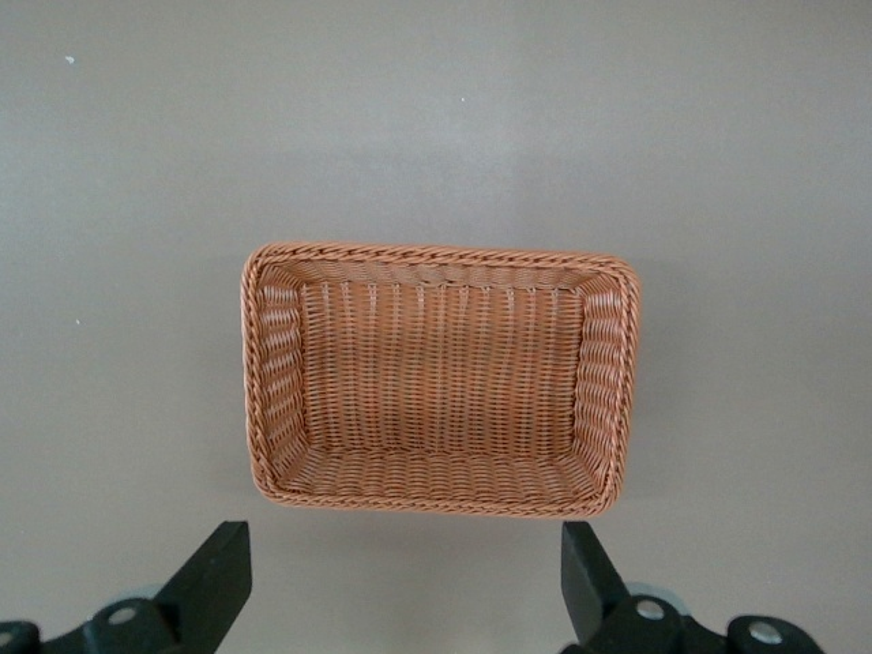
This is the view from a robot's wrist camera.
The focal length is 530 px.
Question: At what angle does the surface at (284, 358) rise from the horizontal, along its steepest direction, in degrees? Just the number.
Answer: 66

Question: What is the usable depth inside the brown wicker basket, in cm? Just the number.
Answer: 5.9

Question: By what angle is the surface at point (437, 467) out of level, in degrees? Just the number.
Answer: 65

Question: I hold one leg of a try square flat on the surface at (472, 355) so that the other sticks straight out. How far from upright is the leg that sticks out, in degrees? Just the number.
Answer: 1

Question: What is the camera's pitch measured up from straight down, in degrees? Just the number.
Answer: 10

